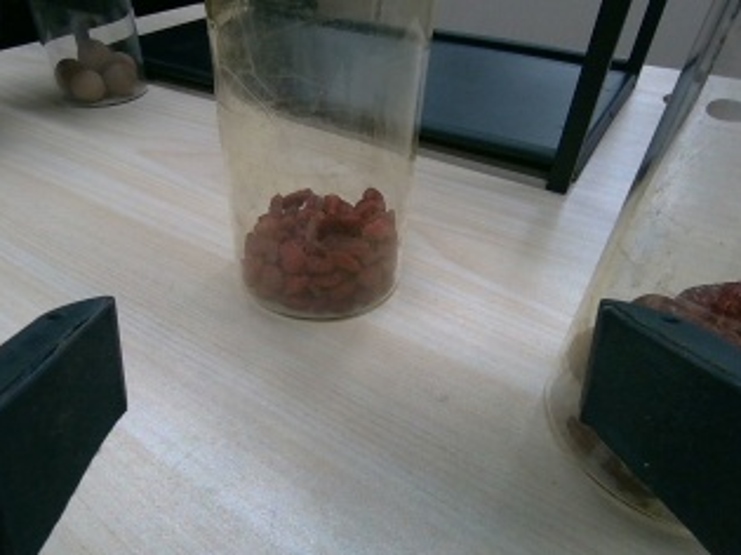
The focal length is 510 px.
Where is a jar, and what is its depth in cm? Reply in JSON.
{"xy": [318, 62], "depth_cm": 13.4}
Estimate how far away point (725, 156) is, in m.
0.089
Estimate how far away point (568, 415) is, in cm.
13.9
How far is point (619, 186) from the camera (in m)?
0.261
